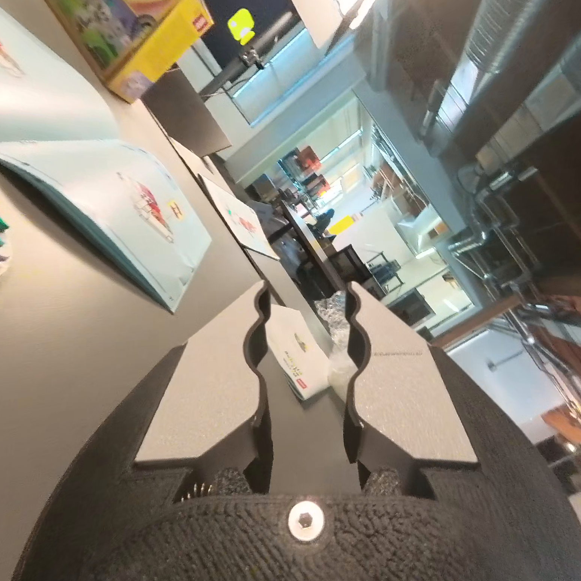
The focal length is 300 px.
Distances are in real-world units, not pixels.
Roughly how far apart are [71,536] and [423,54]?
526.8 centimetres

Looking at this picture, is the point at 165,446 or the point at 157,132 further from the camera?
the point at 157,132

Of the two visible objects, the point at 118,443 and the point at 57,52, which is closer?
the point at 118,443

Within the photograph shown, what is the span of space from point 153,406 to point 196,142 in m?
0.574

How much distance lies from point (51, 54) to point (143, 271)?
22.0cm

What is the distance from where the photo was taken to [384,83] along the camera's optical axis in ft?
15.376

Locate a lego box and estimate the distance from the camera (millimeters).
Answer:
(112, 9), 365 millimeters

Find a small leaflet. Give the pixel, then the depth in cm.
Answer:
[295,357], 35.0 cm

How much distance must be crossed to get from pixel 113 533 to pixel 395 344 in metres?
0.079

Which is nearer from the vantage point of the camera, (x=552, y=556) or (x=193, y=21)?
(x=552, y=556)

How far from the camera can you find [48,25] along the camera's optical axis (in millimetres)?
346

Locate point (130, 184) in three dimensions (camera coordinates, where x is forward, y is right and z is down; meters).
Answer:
(0.247, -0.121, -0.079)

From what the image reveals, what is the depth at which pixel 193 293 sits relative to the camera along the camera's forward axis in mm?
254

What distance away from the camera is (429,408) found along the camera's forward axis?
0.070 m

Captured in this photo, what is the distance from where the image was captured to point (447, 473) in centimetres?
5.6

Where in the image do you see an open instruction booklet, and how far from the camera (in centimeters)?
(65,138), 23.3 centimeters

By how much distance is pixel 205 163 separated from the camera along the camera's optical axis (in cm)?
57.9

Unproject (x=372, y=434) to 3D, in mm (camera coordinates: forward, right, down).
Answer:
(65, 19, 33)

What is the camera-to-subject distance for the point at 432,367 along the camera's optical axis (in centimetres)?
8.2

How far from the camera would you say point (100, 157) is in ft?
0.794
